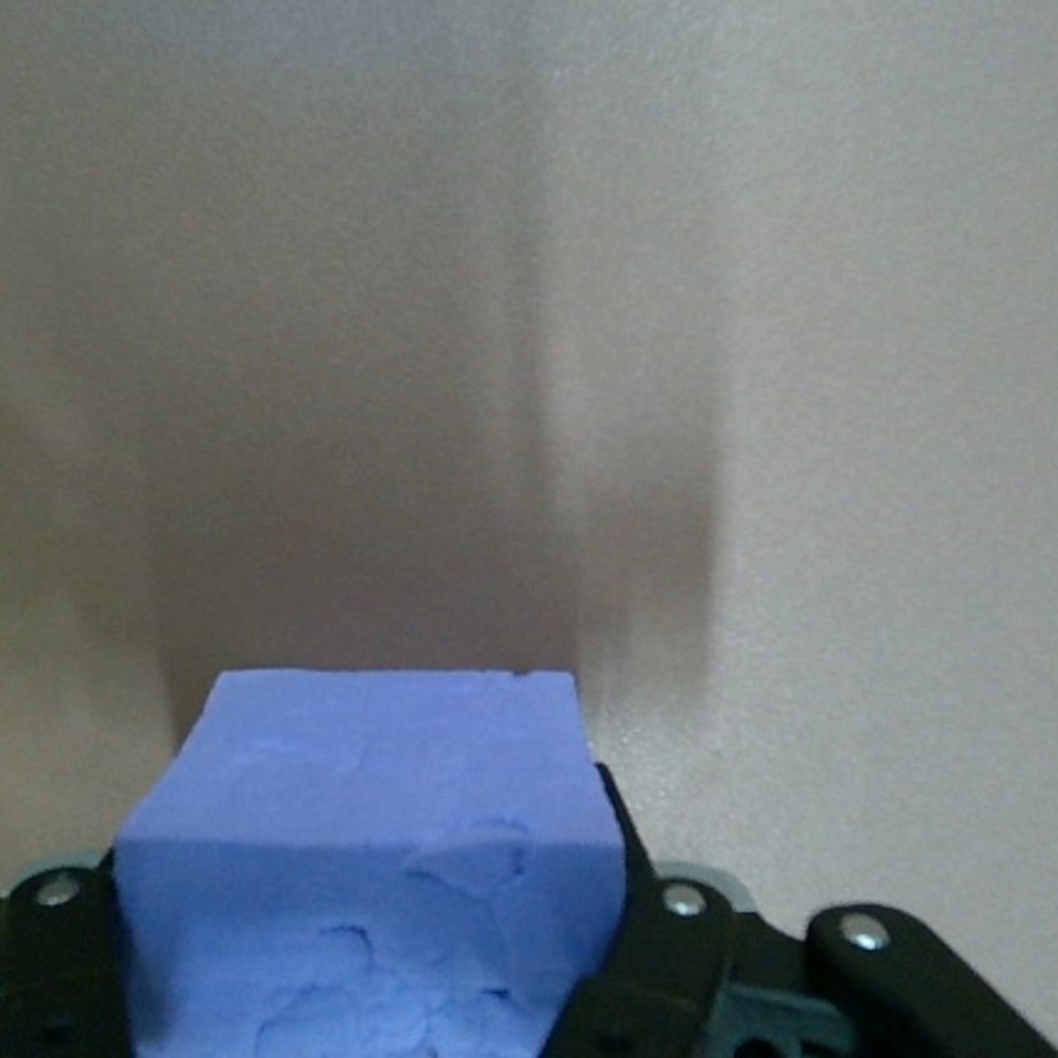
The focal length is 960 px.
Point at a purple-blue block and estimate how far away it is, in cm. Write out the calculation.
Pixel: (374, 859)
Edges: (117, 863), (621, 863)
Span in the image = 621 - 117 = 504 px
True span: about 6.0 cm
Depth = focal length * true span / span in the image = 960 * 6.0 / 504 = 11.4 cm
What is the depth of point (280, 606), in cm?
16.6
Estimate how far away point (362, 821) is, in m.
0.119
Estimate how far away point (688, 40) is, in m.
0.149
